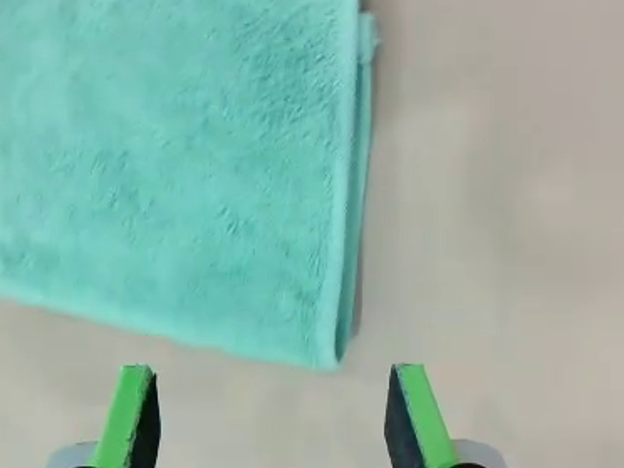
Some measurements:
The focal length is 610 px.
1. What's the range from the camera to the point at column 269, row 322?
Estimated at 26.7 centimetres.
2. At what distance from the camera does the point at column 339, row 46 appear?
I'd estimate 21.9 centimetres.
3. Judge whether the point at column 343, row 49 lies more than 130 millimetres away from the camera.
Yes.
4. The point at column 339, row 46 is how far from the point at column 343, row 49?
Close to 0.2 centimetres.
